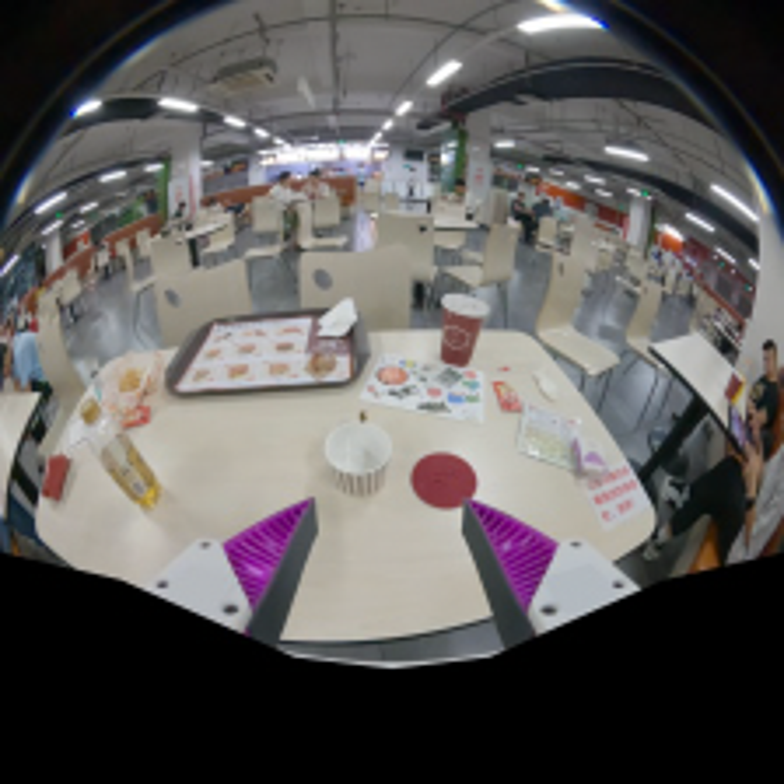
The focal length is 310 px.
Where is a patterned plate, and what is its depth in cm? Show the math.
Position in the image: (428, 386)
Endpoints: (368, 379), (482, 397)
Apparent size = √((482 − 368)² + (397 − 379)²) = 115 px
Actual size ≈ 21.0 cm
Distance from the camera = focal length × actual size ÷ apparent size = 310 × 21.0 ÷ 115 = 56.6 cm
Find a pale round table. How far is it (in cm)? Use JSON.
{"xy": [211, 474], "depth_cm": 37.0}
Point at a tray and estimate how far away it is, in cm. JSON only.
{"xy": [260, 355], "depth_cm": 58.3}
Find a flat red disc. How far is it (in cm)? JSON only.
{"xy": [442, 481], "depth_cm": 39.5}
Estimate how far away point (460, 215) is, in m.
2.608
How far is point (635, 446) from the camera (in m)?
1.441
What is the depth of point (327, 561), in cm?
29.9
